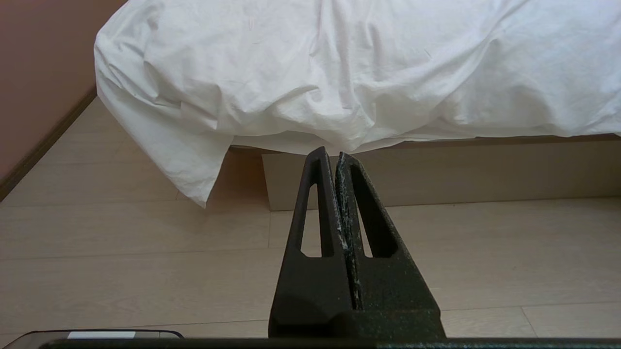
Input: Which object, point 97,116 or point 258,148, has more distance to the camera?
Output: point 97,116
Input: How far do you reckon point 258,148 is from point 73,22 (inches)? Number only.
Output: 50.5
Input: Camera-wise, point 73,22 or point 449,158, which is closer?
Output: point 449,158
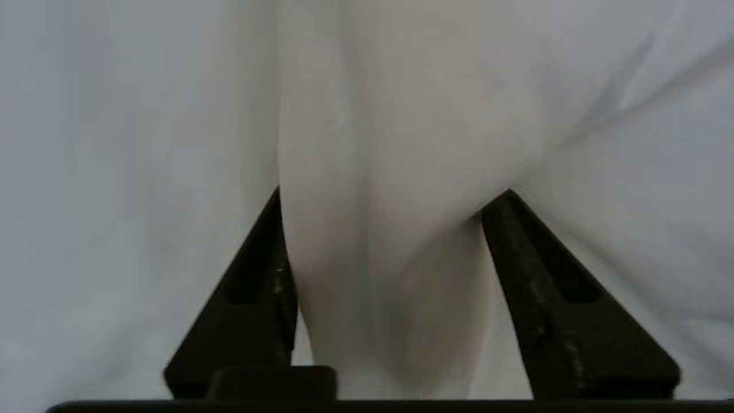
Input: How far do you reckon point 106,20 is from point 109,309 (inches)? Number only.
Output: 4.8
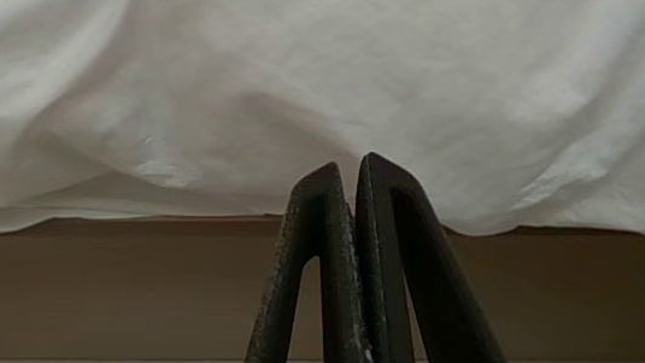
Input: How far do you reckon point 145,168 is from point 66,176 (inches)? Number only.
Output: 2.1
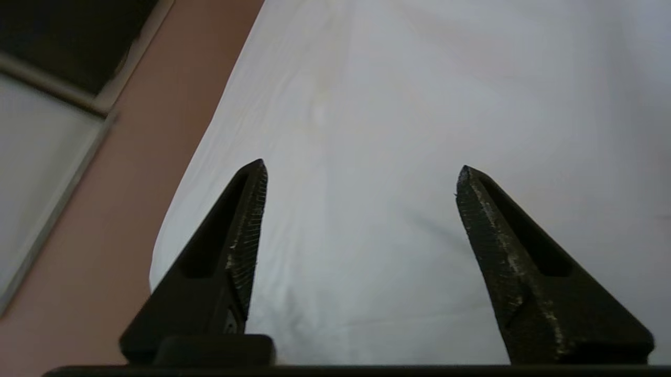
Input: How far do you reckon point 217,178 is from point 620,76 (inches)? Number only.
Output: 31.9
